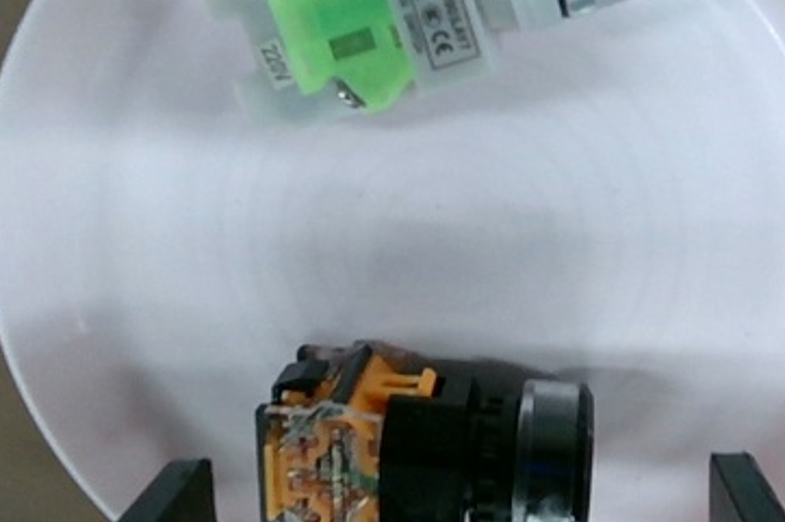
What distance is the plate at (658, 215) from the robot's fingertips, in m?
0.066m from the fingertips.

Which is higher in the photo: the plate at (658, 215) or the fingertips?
The plate at (658, 215) is higher in the photo.

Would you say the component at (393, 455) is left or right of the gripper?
Left, I think.

